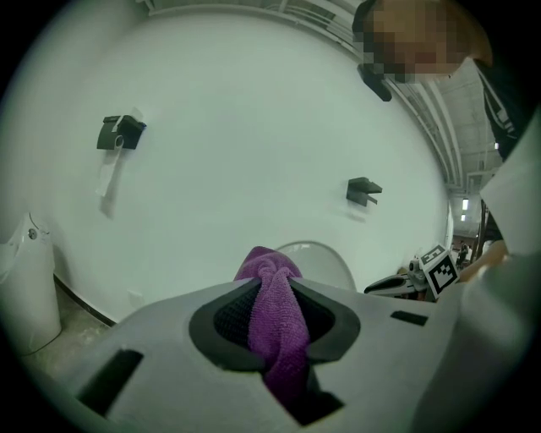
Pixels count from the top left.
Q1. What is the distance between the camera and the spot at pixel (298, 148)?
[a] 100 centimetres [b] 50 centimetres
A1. [b] 50 centimetres

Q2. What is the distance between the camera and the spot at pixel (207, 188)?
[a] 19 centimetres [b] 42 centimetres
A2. [b] 42 centimetres

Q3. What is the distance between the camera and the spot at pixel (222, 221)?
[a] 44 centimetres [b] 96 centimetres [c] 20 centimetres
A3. [a] 44 centimetres

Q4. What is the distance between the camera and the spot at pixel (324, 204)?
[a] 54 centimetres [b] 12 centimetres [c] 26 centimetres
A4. [a] 54 centimetres

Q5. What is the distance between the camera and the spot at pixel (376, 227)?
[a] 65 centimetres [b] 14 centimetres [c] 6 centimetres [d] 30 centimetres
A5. [a] 65 centimetres

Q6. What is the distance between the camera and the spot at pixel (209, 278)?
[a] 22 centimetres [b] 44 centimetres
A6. [b] 44 centimetres

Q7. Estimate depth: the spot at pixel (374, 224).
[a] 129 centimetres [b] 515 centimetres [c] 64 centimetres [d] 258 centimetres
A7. [c] 64 centimetres

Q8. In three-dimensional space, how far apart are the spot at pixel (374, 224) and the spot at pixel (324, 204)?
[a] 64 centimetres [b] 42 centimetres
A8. [b] 42 centimetres

